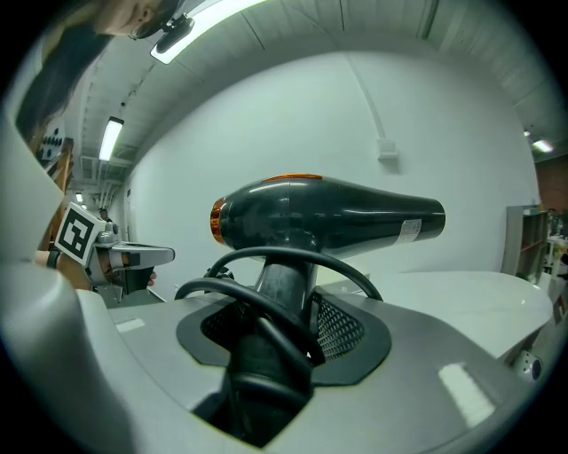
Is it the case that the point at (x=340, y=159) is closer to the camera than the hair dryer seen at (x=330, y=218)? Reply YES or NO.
NO
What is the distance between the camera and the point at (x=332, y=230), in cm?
about 10.1 cm
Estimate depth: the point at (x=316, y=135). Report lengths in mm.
about 570 mm
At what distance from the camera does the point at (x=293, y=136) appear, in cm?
about 60.9 cm
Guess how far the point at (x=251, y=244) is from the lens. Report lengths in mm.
about 108 mm
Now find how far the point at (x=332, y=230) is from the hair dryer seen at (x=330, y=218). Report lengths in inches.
about 0.4 in
